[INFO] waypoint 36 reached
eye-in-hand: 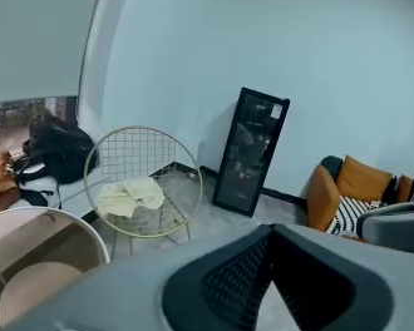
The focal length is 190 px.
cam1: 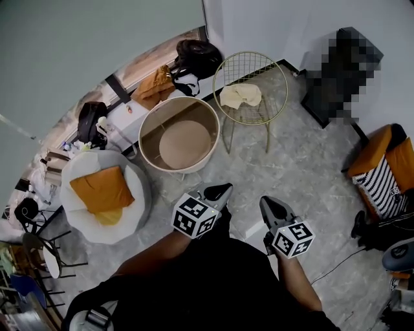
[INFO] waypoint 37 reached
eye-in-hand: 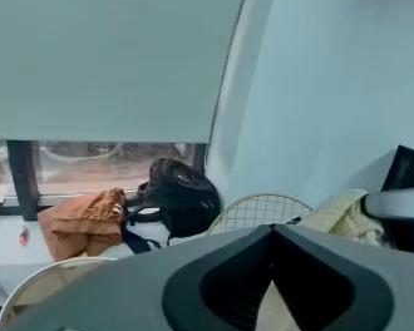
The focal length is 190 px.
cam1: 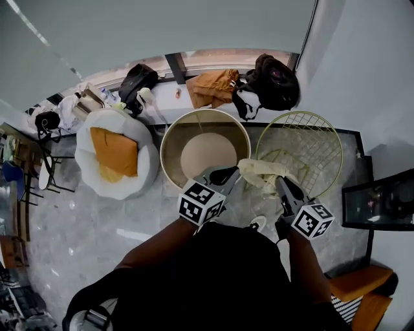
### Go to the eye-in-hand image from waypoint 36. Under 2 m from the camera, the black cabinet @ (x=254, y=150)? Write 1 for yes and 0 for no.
1

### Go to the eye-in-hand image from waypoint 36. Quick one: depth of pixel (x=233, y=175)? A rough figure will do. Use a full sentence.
Pixel (x=233, y=175) appears at a camera distance of 1.6 m.

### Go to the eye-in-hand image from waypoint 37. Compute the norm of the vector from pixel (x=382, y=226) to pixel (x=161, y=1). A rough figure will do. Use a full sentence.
Going straight from pixel (x=382, y=226) to pixel (x=161, y=1) covers 1.0 m.

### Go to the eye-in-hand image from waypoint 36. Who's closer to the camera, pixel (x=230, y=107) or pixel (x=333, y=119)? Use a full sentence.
Looking at pixel (x=230, y=107) and pixel (x=333, y=119), what sits nearer the lens is pixel (x=333, y=119).

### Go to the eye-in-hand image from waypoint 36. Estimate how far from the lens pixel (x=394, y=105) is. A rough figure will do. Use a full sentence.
The distance from the camera to pixel (x=394, y=105) comes out to 1.1 m.

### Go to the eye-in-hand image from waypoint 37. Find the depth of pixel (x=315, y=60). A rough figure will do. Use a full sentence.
Seen from the camera, pixel (x=315, y=60) lies at a depth of 0.9 m.

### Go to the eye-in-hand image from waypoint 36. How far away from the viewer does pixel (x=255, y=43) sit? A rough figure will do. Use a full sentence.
As far as I can tell, pixel (x=255, y=43) is 1.5 m from the camera.

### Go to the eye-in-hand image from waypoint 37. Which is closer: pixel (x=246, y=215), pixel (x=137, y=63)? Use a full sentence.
Weighing pixel (x=246, y=215) against pixel (x=137, y=63) for camera distance, the nearer is pixel (x=137, y=63).

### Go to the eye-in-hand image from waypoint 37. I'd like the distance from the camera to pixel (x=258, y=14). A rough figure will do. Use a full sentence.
Pixel (x=258, y=14) lies at roughly 0.7 m from the camera.

